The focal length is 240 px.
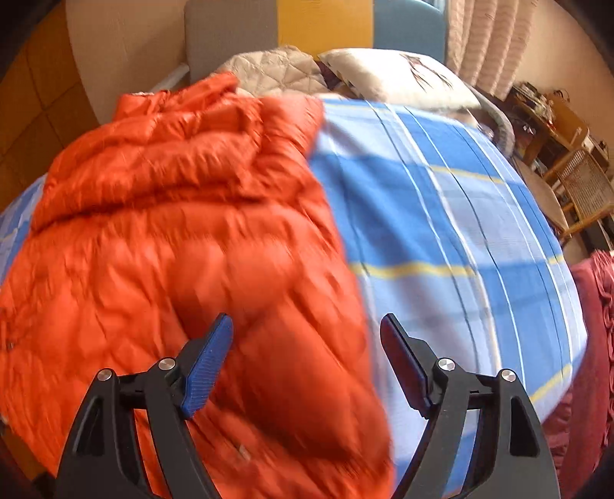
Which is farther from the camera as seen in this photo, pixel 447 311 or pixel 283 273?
pixel 447 311

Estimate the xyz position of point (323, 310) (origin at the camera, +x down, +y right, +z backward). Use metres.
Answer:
(0.029, 0.010, -0.128)

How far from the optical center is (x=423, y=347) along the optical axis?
0.258ft

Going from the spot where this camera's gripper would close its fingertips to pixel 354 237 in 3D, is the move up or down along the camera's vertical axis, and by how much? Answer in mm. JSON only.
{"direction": "up", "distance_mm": 55}

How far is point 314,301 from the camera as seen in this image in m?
0.131

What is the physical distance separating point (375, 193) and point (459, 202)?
121 mm

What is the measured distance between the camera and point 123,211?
17.5 cm

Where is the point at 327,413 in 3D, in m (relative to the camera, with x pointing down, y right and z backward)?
(0.079, 0.011, -0.101)

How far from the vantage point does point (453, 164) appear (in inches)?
11.52

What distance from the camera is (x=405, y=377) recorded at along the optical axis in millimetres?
77

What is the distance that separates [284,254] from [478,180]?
0.329 m

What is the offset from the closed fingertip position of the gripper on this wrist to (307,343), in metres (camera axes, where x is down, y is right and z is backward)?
(0.008, 0.000, 0.011)

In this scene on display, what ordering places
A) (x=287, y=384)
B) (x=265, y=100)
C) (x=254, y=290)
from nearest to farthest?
1. (x=287, y=384)
2. (x=254, y=290)
3. (x=265, y=100)

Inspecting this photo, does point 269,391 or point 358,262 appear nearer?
point 269,391

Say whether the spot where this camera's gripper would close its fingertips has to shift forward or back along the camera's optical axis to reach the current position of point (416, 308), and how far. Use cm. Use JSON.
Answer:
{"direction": "forward", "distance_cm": 5.4}

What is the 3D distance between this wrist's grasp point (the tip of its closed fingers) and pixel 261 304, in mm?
29

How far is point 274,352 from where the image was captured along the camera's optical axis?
120mm

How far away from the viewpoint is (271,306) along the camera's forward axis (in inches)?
5.22

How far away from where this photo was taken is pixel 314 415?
0.102 meters

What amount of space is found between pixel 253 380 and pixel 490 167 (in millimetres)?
464

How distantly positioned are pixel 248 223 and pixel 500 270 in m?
0.270

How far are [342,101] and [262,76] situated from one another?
44.0 cm

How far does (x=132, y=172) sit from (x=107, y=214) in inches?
1.96

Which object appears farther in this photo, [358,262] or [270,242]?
[358,262]

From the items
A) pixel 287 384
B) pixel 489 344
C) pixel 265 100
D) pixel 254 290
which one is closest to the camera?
pixel 287 384

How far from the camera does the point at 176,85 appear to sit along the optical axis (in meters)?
0.562

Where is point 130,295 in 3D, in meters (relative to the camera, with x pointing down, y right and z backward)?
(0.027, -0.128, -0.137)
